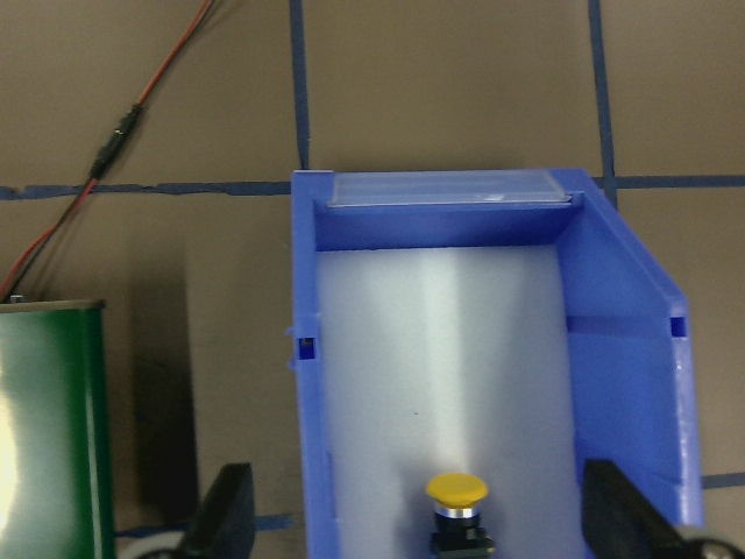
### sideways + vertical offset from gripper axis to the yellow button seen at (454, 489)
38 millimetres right, 96 millimetres down

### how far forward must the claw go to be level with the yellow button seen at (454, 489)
175 millimetres

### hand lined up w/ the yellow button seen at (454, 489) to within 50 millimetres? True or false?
false

